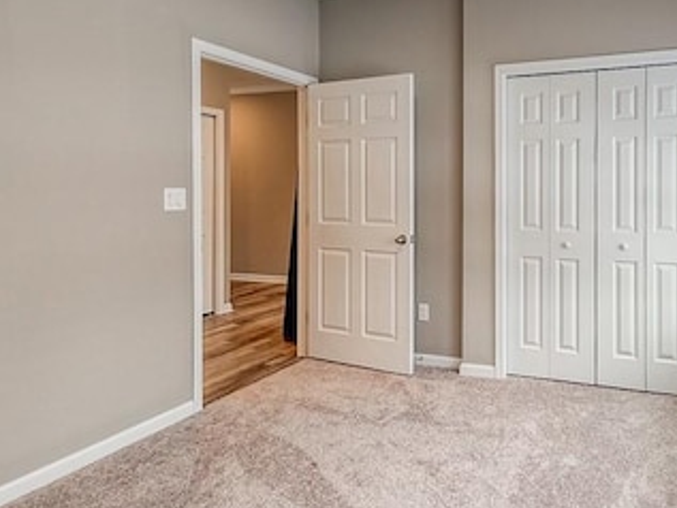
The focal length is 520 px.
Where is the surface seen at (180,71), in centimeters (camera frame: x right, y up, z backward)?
(-80, 101, -301)

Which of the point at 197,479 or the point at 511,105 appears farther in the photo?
the point at 511,105

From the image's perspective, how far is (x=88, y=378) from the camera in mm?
2796

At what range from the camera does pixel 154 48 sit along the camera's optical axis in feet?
9.45

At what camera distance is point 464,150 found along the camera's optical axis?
3378 millimetres

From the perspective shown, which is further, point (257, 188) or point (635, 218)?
point (257, 188)

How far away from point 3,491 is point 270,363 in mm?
1760

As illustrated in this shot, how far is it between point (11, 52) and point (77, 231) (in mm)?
778

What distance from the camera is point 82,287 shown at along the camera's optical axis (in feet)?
8.94

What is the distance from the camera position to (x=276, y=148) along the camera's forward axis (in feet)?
22.9

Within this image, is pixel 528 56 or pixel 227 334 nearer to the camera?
pixel 528 56

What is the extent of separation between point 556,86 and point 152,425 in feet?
9.68

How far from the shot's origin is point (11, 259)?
2.47 m

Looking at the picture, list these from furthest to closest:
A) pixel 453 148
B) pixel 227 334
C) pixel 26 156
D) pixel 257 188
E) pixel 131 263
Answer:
pixel 257 188 > pixel 227 334 > pixel 453 148 > pixel 131 263 > pixel 26 156

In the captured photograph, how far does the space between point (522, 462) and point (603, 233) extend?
1450 mm

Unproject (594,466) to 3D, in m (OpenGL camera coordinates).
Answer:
(1.14, -0.93, -2.20)

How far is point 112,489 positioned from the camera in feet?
8.33

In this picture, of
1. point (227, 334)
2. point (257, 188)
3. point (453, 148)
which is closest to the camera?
point (453, 148)

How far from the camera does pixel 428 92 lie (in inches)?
140

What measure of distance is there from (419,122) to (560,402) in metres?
2.06

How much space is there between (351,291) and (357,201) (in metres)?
0.64

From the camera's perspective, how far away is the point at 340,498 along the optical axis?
2228mm

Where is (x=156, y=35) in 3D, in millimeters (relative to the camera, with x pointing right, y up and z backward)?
(-885, 1150, -2886)
